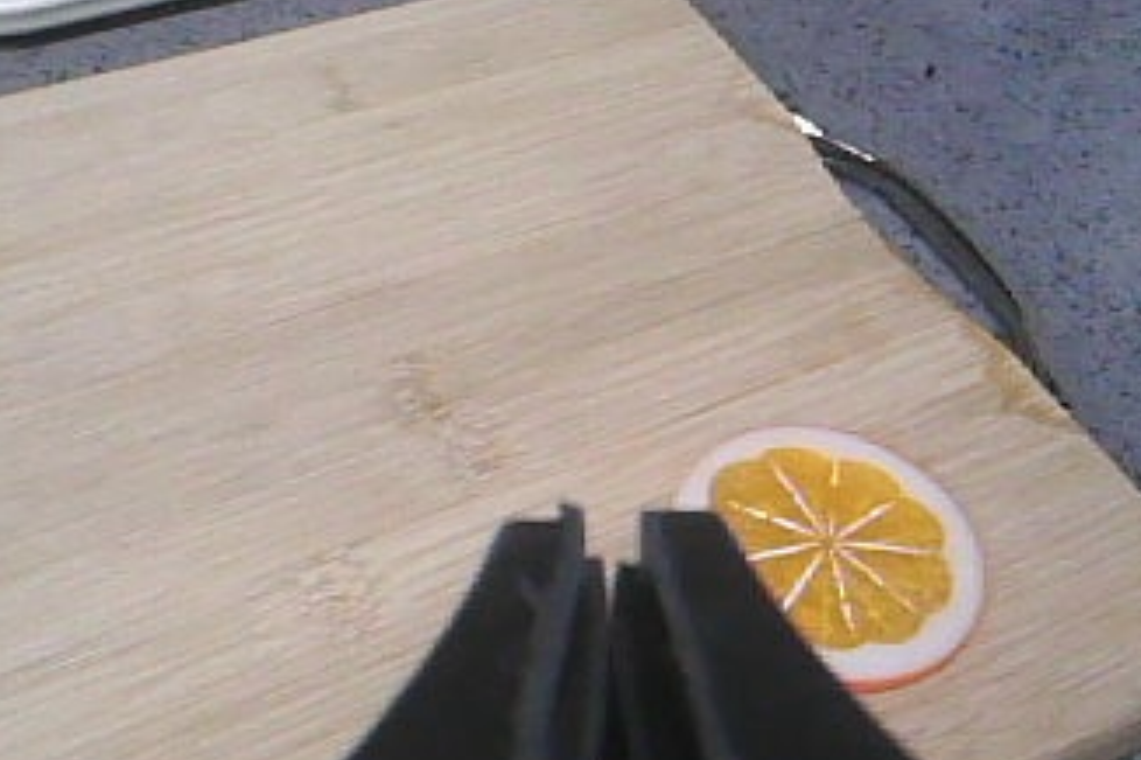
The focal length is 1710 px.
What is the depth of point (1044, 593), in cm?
31.6
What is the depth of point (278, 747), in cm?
28.1
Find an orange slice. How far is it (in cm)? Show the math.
Pixel: (866, 551)
Opposite edges: (750, 432), (955, 652)
Apparent size = sqrt((955 - 750)^2 + (652 - 432)^2) = 301 px
Actual size ≈ 5.7 cm
Depth = focal length * actual size / apparent size = 1710 * 5.7 / 301 = 32.4 cm
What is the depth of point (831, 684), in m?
0.096
